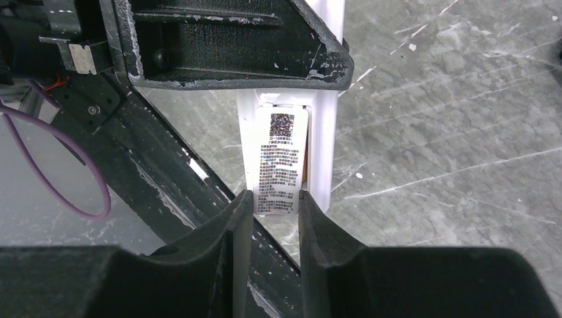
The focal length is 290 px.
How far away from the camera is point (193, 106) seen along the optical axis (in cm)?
33.2

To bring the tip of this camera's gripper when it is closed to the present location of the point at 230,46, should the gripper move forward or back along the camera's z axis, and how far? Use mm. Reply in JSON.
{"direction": "back", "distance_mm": 42}

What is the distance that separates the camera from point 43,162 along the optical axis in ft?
1.25

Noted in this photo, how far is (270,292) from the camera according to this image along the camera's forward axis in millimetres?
389

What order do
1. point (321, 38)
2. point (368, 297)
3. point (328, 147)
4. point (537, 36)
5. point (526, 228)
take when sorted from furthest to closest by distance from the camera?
point (526, 228)
point (537, 36)
point (328, 147)
point (321, 38)
point (368, 297)

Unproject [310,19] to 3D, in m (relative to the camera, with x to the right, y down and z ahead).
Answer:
(0.009, -0.050, 0.103)

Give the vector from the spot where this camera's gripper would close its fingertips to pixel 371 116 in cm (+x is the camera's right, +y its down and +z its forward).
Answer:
(9.6, -6.2, 15.7)

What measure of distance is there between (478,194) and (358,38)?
212 mm

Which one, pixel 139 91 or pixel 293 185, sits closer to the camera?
pixel 293 185

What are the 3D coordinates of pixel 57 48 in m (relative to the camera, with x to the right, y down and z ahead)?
(-0.252, -0.121, 0.313)

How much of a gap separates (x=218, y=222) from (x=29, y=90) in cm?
40.3

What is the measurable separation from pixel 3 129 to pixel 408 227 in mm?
530

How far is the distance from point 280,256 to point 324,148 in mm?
263

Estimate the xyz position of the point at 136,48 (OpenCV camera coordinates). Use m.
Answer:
(-0.050, -0.036, 0.095)

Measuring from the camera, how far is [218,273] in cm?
6.9

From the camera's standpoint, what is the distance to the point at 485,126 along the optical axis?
292mm

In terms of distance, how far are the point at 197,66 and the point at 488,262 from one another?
109 millimetres

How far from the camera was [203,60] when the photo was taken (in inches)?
4.34

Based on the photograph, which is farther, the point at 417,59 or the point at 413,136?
the point at 413,136

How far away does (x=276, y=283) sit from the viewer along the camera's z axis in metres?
0.38

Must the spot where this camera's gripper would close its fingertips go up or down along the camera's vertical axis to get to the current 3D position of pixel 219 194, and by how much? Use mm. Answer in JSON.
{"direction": "down", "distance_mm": 27}

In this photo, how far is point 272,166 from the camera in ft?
0.48

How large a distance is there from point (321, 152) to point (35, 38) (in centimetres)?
33.4

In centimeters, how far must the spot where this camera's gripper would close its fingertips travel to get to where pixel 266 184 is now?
0.7

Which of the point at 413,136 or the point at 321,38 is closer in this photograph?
the point at 321,38

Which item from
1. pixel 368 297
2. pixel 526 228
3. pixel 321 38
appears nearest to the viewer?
pixel 368 297

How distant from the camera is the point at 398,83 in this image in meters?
0.29
